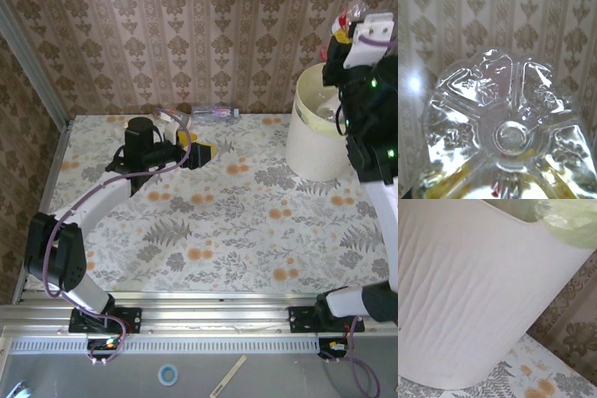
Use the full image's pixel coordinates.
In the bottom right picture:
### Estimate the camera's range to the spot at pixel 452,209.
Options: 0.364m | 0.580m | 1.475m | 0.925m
0.364m

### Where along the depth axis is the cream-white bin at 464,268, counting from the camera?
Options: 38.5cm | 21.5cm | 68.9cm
38.5cm

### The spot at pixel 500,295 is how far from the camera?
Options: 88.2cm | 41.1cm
41.1cm

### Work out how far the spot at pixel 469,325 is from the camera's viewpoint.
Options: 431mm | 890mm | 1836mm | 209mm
431mm

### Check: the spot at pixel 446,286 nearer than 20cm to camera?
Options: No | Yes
No

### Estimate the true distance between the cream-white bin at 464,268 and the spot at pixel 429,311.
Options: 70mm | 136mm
70mm

